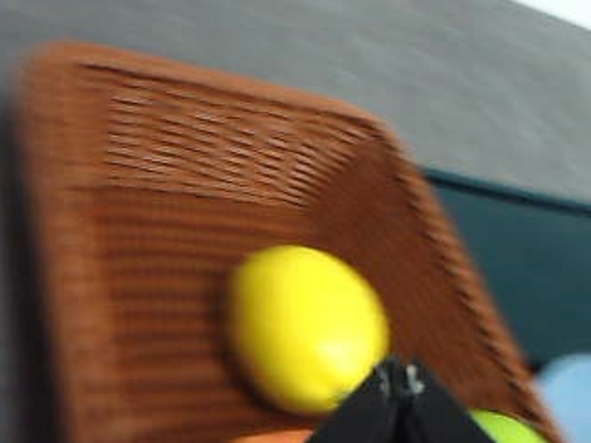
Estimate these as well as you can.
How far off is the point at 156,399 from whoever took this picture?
roughly 327 millimeters
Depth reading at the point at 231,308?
roughly 347 millimeters
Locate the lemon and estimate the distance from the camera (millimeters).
308,326, 322 millimeters
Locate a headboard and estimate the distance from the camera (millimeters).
This image doesn't seem to have a headboard in it.
